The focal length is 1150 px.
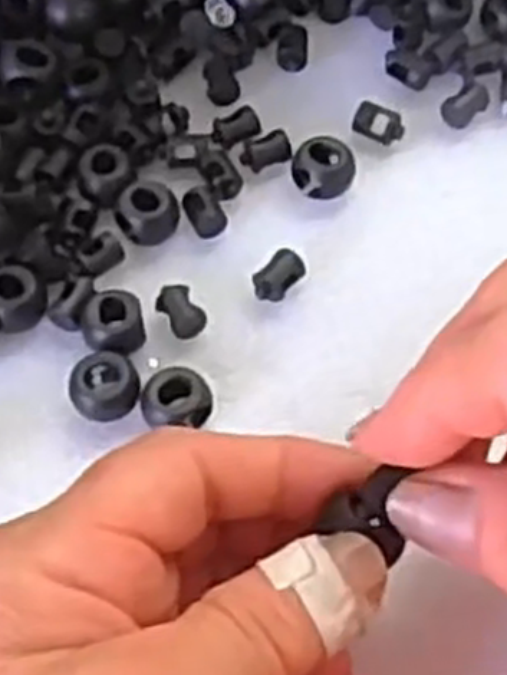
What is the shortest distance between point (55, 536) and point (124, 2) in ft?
0.66

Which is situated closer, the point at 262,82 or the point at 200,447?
the point at 200,447

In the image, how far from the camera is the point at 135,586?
0.688 feet

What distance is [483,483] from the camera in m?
0.21

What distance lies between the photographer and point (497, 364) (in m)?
0.19

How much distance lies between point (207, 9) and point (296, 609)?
20.5 centimetres

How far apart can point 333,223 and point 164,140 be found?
0.06 m

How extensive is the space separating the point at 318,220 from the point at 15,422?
0.334ft

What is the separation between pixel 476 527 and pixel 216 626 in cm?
5.1

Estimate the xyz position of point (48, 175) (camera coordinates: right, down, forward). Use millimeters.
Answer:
(-59, -46, 330)

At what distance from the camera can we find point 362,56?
1.157ft

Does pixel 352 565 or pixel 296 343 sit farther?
pixel 296 343

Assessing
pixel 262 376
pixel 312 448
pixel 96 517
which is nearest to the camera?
pixel 96 517

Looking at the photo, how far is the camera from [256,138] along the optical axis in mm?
333

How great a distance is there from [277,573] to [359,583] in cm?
1.6

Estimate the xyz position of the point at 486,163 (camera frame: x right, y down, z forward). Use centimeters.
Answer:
(6.8, -5.1, 33.5)

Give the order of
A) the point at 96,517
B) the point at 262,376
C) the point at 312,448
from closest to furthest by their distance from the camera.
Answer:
the point at 96,517 < the point at 312,448 < the point at 262,376

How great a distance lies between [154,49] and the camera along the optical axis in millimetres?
353

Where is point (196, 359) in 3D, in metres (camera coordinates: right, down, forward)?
(-0.015, 0.006, 0.304)

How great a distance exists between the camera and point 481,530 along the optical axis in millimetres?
211

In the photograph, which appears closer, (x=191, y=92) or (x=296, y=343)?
(x=296, y=343)

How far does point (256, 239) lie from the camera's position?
12.74 inches

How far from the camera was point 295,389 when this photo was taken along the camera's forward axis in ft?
0.98
